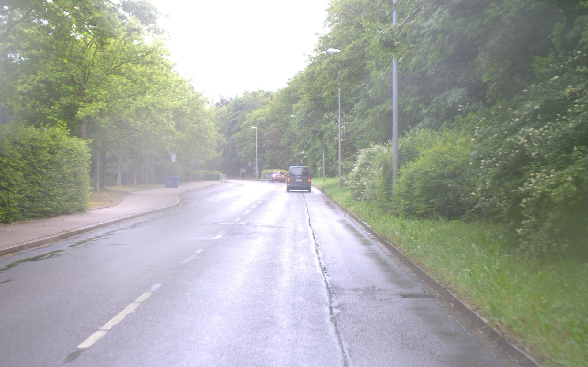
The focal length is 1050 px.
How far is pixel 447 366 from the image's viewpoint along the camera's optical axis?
8.36m

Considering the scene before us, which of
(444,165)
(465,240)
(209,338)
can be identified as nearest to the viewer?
(209,338)

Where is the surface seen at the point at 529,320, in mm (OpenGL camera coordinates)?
(2052, -1211, -9079)

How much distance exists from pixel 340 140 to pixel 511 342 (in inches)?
2347

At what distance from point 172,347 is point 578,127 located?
6.12m

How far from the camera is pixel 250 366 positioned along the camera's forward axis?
26.5 feet

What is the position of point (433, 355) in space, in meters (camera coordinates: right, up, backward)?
(1.19, -1.47, -8.85)

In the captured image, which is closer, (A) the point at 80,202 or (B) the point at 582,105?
(B) the point at 582,105

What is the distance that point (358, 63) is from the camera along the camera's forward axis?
58.7 metres

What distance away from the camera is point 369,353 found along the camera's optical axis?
8.86 m

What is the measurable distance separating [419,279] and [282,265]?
2459mm

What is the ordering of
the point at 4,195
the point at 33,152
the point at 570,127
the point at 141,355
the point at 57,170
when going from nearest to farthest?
the point at 141,355 → the point at 570,127 → the point at 4,195 → the point at 33,152 → the point at 57,170

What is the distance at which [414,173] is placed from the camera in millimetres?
24916

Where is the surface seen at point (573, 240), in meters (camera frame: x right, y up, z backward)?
(3.73, -0.81, -13.89)

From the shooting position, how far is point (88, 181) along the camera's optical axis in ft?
115

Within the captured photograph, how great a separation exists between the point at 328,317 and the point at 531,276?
2.23m

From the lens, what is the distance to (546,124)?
13.2 meters

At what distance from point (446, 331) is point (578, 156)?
145 inches

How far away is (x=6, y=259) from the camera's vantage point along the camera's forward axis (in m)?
18.3

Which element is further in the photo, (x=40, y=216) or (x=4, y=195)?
(x=40, y=216)

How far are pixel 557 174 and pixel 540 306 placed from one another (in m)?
3.18

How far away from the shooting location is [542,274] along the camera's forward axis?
11.9m
